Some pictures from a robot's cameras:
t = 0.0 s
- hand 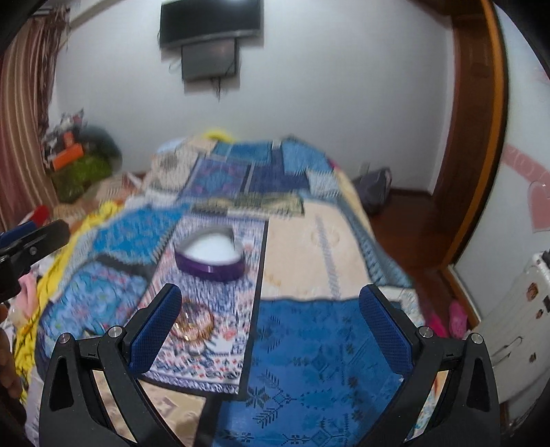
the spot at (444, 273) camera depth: 0.898 m
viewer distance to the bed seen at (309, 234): 0.384 m
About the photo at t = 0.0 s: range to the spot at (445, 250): 1.147 m
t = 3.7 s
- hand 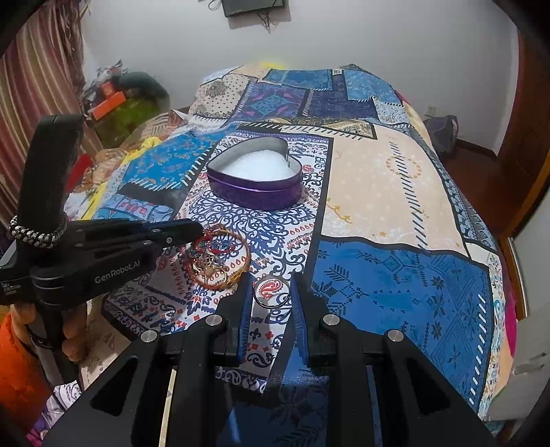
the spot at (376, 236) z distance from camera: 0.171 m
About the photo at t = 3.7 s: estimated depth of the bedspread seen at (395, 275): 0.135 m
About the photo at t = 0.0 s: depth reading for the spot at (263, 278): 0.290 m
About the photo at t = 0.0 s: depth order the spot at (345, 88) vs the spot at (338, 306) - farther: the spot at (345, 88)
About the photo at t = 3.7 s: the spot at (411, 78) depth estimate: 0.928 m
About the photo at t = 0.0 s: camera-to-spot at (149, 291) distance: 0.268 m
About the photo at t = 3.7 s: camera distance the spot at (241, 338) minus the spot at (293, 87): -0.523 m
